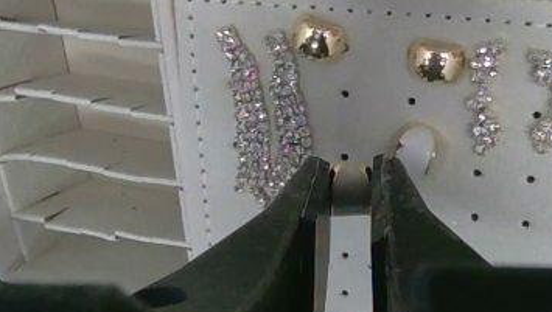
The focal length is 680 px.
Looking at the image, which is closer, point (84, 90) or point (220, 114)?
point (220, 114)

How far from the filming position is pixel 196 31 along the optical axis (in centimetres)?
16.6

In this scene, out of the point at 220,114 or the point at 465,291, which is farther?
the point at 220,114

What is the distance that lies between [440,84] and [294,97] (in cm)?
3.6

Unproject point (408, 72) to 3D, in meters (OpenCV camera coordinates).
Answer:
(0.030, -0.019, 0.150)

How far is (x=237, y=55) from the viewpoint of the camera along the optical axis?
16.3 cm

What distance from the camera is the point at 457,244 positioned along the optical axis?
9.1 centimetres

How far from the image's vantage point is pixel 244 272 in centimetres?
8.5

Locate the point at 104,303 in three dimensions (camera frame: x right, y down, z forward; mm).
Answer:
(-8, 7, 36)

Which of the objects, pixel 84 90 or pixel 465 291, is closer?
pixel 465 291

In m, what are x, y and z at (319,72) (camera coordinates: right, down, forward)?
(0.011, -0.020, 0.158)

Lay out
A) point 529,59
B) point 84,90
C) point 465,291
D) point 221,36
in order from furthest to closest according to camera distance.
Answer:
point 84,90 > point 221,36 > point 529,59 > point 465,291

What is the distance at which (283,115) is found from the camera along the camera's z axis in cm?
16.6

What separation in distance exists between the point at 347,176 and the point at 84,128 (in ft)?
0.355

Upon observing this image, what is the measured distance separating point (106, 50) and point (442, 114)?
0.112 metres

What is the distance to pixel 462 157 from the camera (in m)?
0.154

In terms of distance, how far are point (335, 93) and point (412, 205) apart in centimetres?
5.5

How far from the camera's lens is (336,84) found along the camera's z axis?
15.8 cm

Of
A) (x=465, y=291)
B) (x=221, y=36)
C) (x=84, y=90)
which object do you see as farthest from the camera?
(x=84, y=90)

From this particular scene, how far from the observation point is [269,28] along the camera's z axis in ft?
0.521

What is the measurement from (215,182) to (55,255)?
73 mm

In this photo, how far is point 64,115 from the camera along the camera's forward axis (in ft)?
0.724

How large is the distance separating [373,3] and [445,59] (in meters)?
0.020
